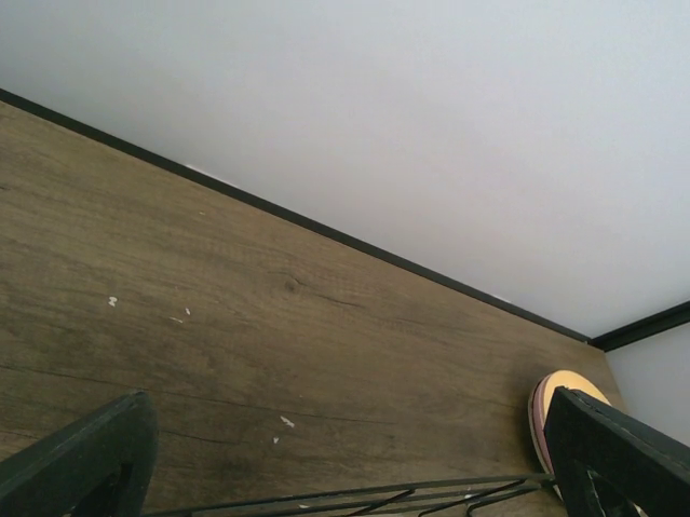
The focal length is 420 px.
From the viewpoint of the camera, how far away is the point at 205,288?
15.90 inches

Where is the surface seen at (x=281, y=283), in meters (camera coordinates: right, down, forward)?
(-0.069, 0.027, 0.461)

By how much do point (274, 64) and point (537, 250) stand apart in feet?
1.561

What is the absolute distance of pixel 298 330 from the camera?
17.43 inches

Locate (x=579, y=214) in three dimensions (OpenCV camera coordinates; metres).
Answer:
(0.332, -0.063, 0.592)

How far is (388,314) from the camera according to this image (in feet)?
1.760

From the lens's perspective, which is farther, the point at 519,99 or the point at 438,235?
the point at 438,235

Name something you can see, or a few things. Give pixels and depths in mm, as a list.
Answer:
- orange plate [576,381]: 628 mm

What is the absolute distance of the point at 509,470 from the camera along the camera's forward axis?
51.8cm

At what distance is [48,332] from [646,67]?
58.8 cm

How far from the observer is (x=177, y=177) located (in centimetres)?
45.2

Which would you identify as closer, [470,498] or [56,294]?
[56,294]

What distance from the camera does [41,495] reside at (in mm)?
62

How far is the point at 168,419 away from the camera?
32.6 centimetres

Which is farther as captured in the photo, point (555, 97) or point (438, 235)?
point (438, 235)

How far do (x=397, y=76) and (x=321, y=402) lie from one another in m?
0.330

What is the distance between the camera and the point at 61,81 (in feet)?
1.324

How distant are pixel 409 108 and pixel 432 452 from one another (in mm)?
374
